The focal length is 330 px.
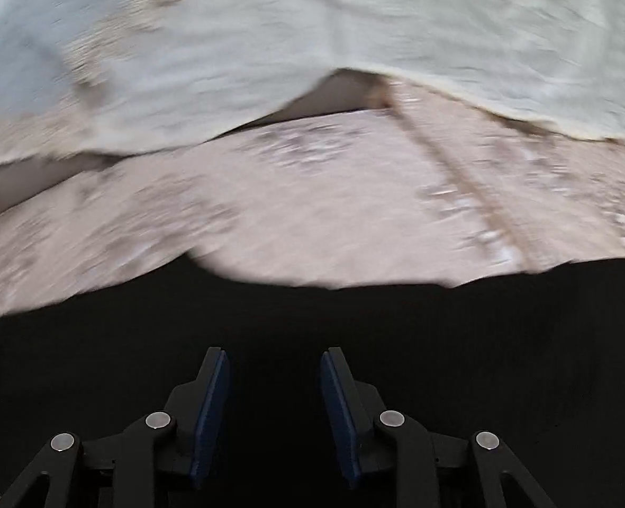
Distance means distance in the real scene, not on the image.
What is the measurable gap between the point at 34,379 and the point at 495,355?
12.93 inches

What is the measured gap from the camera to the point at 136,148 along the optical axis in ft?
1.645

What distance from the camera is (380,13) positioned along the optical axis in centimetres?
37.3

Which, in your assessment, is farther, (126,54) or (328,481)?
(126,54)

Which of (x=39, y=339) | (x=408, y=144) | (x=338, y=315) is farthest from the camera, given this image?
(x=408, y=144)

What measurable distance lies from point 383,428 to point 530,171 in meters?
0.334

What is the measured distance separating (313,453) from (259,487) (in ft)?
0.099

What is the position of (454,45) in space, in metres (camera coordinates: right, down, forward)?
(0.226, -0.316, 0.389)

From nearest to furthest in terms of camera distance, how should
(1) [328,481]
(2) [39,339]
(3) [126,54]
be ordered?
(1) [328,481] < (2) [39,339] < (3) [126,54]

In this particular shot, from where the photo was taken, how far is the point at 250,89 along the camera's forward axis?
44.1 centimetres

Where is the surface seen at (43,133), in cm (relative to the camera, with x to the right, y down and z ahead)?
(-53.4, -26.3, 46.2)

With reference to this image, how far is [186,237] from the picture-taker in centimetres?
29.1

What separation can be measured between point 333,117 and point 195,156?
0.694 feet

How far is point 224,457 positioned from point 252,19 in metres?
0.520

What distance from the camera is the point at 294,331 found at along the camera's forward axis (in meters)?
0.183

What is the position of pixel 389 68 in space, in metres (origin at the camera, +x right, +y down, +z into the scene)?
(0.117, -0.266, 0.405)

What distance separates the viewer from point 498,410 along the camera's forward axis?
0.119 meters

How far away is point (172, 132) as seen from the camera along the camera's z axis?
477mm

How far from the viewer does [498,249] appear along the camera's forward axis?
0.217 meters

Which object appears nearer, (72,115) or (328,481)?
(328,481)

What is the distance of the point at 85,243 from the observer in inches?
13.05

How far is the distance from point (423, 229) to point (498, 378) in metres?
0.138

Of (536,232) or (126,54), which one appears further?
(126,54)
